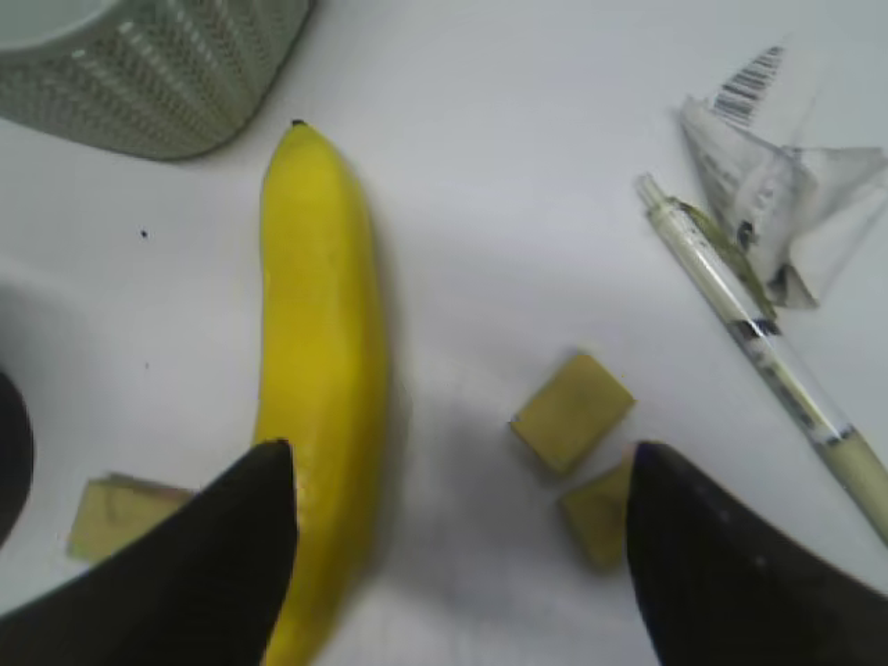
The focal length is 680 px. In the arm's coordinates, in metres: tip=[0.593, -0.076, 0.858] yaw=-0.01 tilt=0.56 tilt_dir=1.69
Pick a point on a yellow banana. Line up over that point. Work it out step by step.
Yellow banana: at (325, 364)
Going straight down, the gripper lands at: (475, 466)
Error right in the picture ~ -0.038 m
Error up in the picture ~ 0.028 m
Picture right, in the arm's axes = (cos(yaw), sin(yaw)) = (cos(-0.01), sin(-0.01)) = (1.000, -0.010)
Picture up, in the arm's axes = (-sin(yaw), cos(yaw)) = (0.010, 1.000)
Move = error right * picture right + error up * picture up = -0.038 * (1.000, -0.010) + 0.028 * (0.010, 1.000) = (-0.038, 0.028) m
New position = tip + move = (0.593, -0.076) + (-0.038, 0.028) = (0.555, -0.048) m
Distance to move = sqrt((-0.038)**2 + 0.028**2) = 0.047 m
Lined up to begin with (within 0.02 m)? 0.047 >= 0.02, so no
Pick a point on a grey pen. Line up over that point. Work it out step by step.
Grey pen: at (842, 450)
Going straight down, the gripper lands at: (475, 466)
Error right in the picture ~ 0.106 m
Error up in the picture ~ 0.006 m
Picture right, in the arm's axes = (cos(yaw), sin(yaw)) = (cos(-0.01), sin(-0.01)) = (1.000, -0.010)
Picture up, in the arm's axes = (-sin(yaw), cos(yaw)) = (0.010, 1.000)
Move = error right * picture right + error up * picture up = 0.106 * (1.000, -0.010) + 0.006 * (0.010, 1.000) = (0.106, 0.005) m
New position = tip + move = (0.593, -0.076) + (0.106, 0.005) = (0.699, -0.071) m
Distance to move = sqrt(0.106**2 + 0.005**2) = 0.106 m
Lined up to begin with (within 0.02 m)? 0.106 >= 0.02, so no
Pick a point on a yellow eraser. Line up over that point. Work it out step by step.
Yellow eraser: at (580, 403)
Going straight down, the gripper lands at: (475, 466)
Error right in the picture ~ 0.031 m
Error up in the picture ~ 0.018 m
Picture right, in the arm's axes = (cos(yaw), sin(yaw)) = (cos(-0.01), sin(-0.01)) = (1.000, -0.010)
Picture up, in the arm's axes = (-sin(yaw), cos(yaw)) = (0.010, 1.000)
Move = error right * picture right + error up * picture up = 0.031 * (1.000, -0.010) + 0.018 * (0.010, 1.000) = (0.031, 0.018) m
New position = tip + move = (0.593, -0.076) + (0.031, 0.018) = (0.624, -0.058) m
Distance to move = sqrt(0.031**2 + 0.018**2) = 0.036 m
Lined up to begin with (within 0.02 m)? 0.036 >= 0.02, so no
